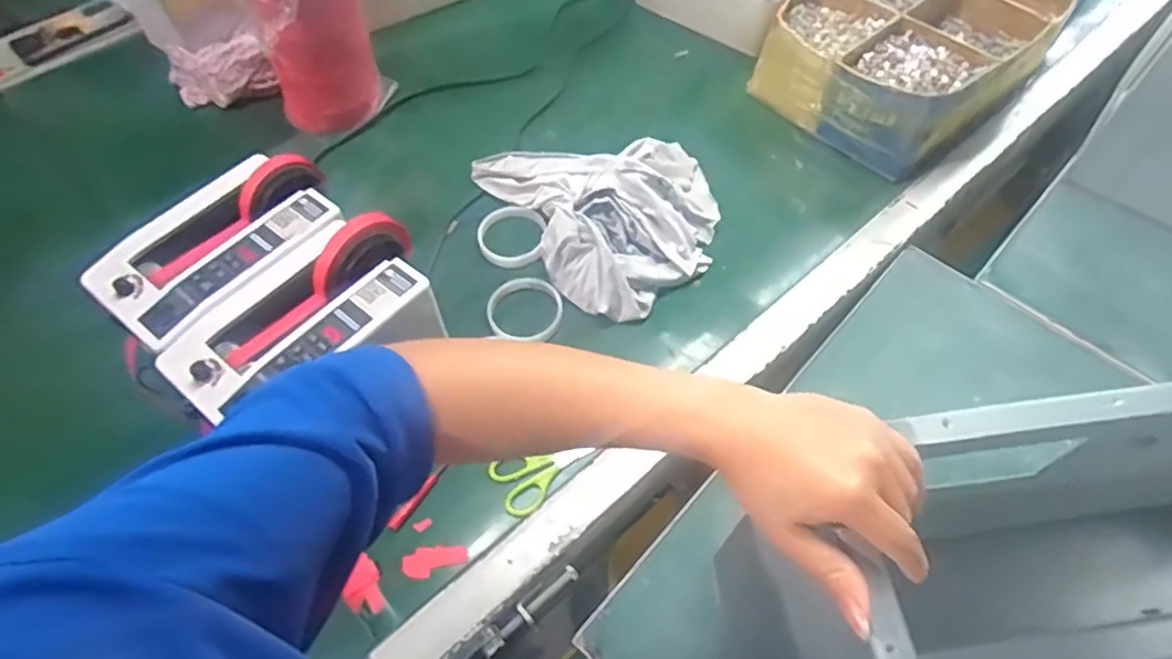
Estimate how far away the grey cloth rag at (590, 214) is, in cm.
81.5
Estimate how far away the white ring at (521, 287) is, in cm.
75.4
